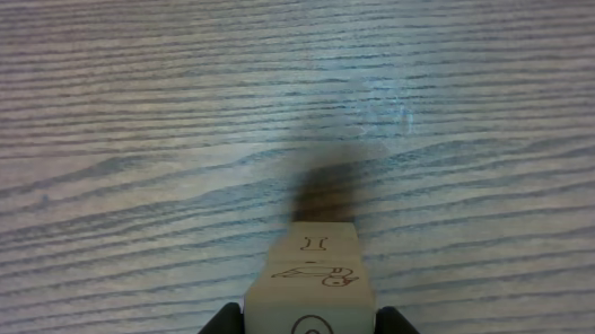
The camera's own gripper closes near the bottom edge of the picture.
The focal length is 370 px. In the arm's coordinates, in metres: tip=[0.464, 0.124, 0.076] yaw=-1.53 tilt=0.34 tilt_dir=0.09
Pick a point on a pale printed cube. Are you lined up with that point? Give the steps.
Pale printed cube: at (308, 326)
Going straight down, the gripper lands at: (318, 324)
Offset right in the picture ≈ -0.002 m
Offset up in the picture ≈ 0.004 m
Picture right, in the arm's axes = (cos(yaw), sin(yaw)) = (cos(-1.53), sin(-1.53)) = (0.041, -0.999)
Picture up, in the arm's axes = (-sin(yaw), cos(yaw)) = (0.999, 0.041)
Move = offset right · picture right + offset up · picture up = -0.002 · (0.041, -0.999) + 0.004 · (0.999, 0.041) = (0.004, 0.002) m
Goal = tip + move = (0.464, 0.124) + (0.004, 0.002) = (0.468, 0.126) m
Distance to move = √(0.004² + 0.002²) = 0.004 m
Lined up (within 0.02 m)? 0.004 < 0.02, so yes
